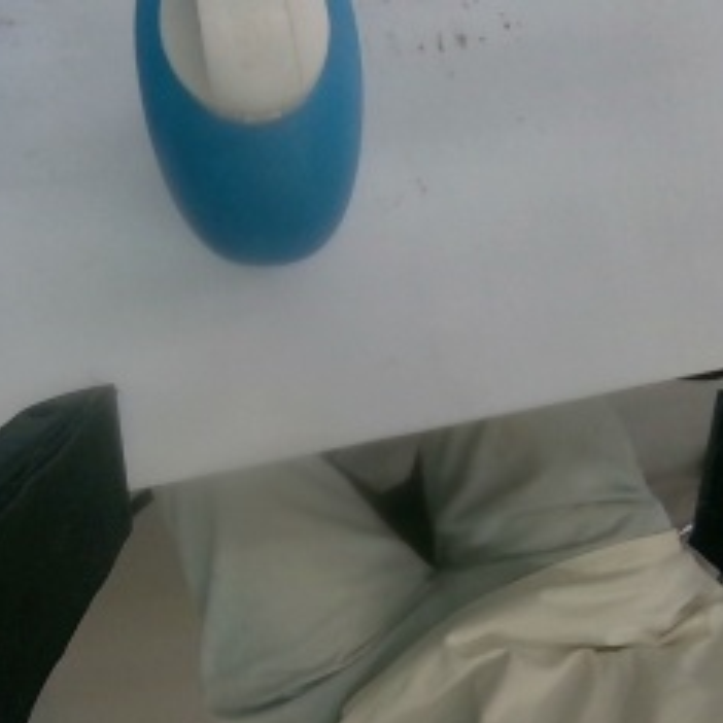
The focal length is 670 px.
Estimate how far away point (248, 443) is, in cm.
34.1
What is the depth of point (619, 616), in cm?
47.1
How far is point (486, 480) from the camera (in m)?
0.505
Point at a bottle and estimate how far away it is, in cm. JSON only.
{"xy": [251, 131], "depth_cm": 13.8}
